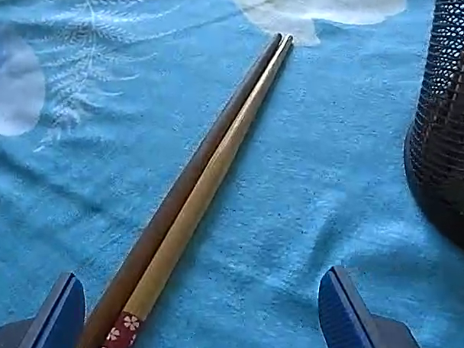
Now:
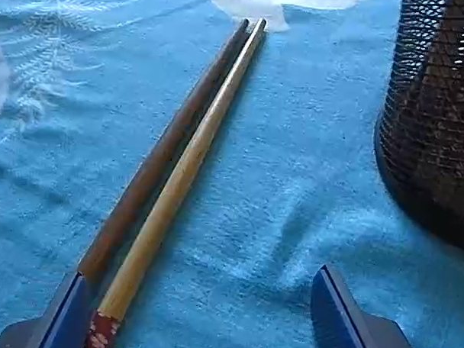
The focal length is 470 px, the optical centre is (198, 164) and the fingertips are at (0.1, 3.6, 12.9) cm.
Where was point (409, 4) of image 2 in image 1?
[440, 25]
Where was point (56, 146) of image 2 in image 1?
[93, 155]
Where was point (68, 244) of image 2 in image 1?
[105, 251]
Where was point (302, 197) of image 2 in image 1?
[334, 209]
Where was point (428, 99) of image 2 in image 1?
[456, 116]
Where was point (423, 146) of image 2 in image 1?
[452, 162]
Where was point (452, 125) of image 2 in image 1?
out of view
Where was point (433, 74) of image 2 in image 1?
[462, 92]
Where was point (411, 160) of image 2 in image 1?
[440, 175]
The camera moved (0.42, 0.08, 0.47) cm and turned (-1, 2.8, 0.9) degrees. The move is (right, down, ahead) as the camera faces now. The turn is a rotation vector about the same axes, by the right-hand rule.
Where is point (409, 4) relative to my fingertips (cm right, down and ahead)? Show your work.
In image 1: (440, 25)
Lens distortion: too large to triangulate
Depth by eye ≈ 11.1 cm
Right of the camera ≈ 5.6 cm
Down from the camera ≈ -4.3 cm
From the fingertips = (right, down, depth) - fingertips = (5.6, -4.3, 11.1) - (0.1, 3.6, 12.9) = (5.5, -7.9, -1.8) cm
Between the fingers? no
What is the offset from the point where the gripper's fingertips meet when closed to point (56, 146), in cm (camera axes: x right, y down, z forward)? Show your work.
In image 1: (93, 155)
Lens distortion: too large to triangulate
Depth by eye ≈ 17.7 cm
Right of the camera ≈ -5.5 cm
Down from the camera ≈ -0.7 cm
From the fingertips = (right, down, depth) - fingertips = (-5.5, -0.7, 17.7) - (0.1, 3.6, 12.9) = (-5.6, -4.3, 4.8) cm
Between the fingers? no
